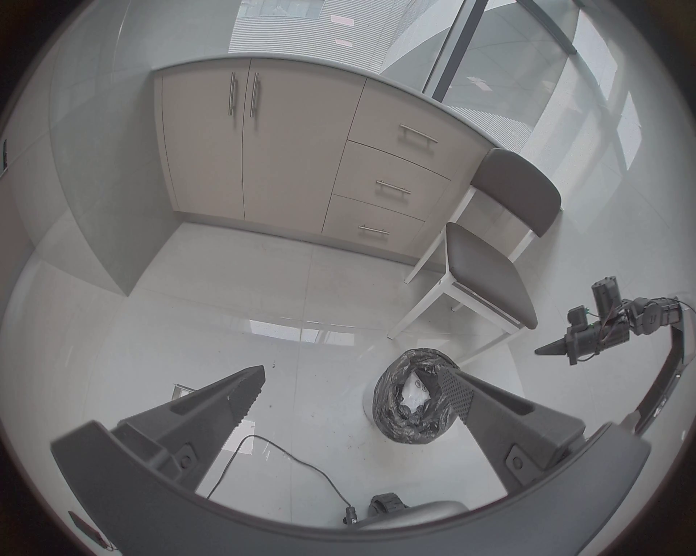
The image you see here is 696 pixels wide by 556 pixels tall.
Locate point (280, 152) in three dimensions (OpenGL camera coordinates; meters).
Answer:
(-0.248, 0.458, -0.578)

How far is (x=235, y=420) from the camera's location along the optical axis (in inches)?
2.39

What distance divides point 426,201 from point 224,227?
3.335 ft

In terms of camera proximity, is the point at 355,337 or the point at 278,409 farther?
the point at 355,337

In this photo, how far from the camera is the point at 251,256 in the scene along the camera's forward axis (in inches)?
32.18

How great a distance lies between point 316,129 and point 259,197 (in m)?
0.367

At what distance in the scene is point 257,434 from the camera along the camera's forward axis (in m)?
0.416

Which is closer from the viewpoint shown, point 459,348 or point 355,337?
point 355,337

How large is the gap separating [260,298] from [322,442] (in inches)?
22.09

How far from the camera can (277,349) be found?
0.608m

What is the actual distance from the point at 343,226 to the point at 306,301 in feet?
1.243

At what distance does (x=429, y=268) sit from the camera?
1.146m

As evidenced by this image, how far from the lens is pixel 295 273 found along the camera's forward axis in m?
0.839

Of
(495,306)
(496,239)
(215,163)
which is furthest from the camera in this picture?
(496,239)

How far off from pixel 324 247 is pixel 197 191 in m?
0.689

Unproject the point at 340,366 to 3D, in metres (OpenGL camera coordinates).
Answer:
(-0.030, -0.316, -0.637)

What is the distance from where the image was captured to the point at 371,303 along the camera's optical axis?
2.814 ft

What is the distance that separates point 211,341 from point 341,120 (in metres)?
0.870

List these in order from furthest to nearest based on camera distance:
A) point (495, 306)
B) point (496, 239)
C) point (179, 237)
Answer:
point (496, 239)
point (179, 237)
point (495, 306)

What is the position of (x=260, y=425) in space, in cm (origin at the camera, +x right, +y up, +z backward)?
(-26.4, -44.1, -43.8)

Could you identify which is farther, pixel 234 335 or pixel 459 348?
pixel 459 348

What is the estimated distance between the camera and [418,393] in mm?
479

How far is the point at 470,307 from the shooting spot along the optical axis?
0.500 meters
